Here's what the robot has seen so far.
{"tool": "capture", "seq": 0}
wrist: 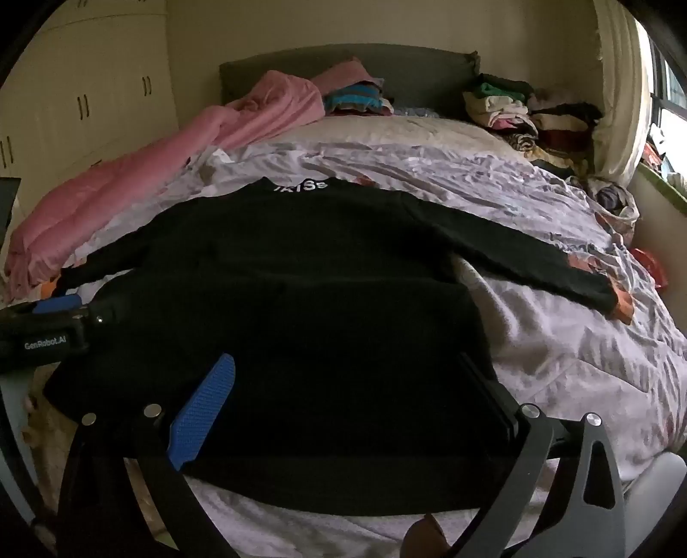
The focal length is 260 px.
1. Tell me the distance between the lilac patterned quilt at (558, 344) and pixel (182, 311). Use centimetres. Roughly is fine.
35 centimeters
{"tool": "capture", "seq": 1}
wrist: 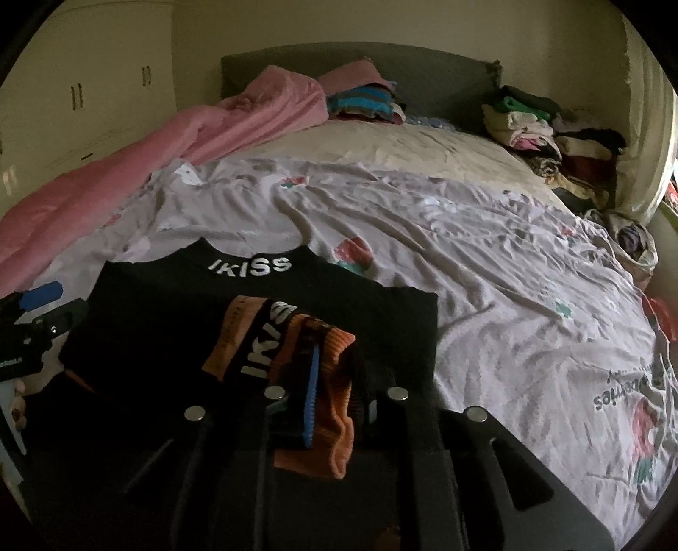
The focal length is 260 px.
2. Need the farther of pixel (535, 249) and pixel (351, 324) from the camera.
pixel (535, 249)
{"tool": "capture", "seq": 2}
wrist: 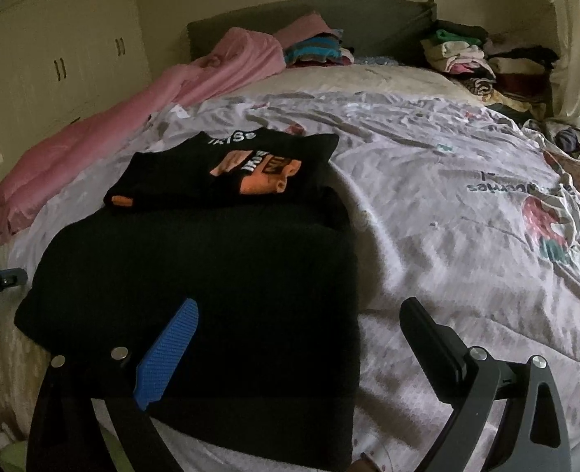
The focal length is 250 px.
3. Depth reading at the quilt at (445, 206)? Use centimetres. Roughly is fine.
25 centimeters
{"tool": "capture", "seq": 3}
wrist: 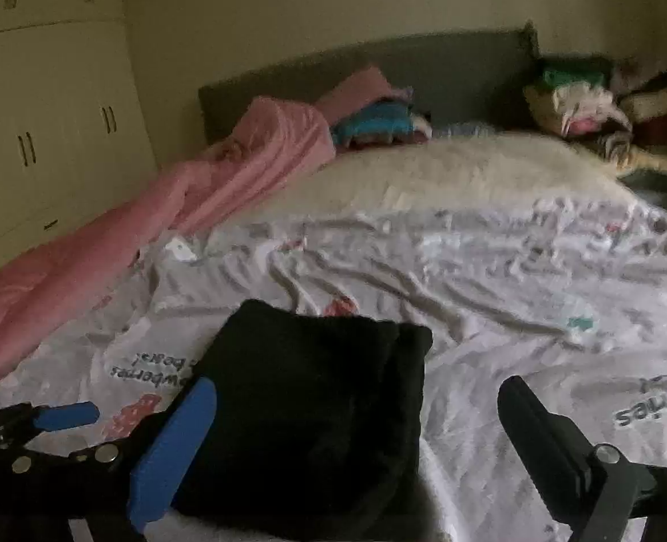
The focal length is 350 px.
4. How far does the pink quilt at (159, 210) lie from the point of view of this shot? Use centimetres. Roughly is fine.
87 centimeters
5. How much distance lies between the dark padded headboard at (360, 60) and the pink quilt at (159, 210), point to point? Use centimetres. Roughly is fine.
150 centimeters
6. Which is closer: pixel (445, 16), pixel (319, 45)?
pixel (445, 16)
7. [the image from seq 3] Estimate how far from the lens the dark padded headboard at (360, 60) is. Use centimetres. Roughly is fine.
176 centimeters
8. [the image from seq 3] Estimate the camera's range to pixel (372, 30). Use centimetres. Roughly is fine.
178 centimeters
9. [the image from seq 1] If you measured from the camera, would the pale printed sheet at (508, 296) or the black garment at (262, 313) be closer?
the black garment
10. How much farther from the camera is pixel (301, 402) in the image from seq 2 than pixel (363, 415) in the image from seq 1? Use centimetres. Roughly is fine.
6 centimeters
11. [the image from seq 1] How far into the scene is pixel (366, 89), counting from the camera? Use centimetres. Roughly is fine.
120 centimeters
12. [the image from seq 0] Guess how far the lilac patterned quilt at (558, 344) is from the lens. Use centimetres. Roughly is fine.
17 centimeters
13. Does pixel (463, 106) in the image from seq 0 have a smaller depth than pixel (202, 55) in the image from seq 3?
yes
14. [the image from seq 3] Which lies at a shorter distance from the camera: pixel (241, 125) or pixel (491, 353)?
pixel (491, 353)
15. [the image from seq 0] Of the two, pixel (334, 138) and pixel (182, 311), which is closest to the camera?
pixel (182, 311)
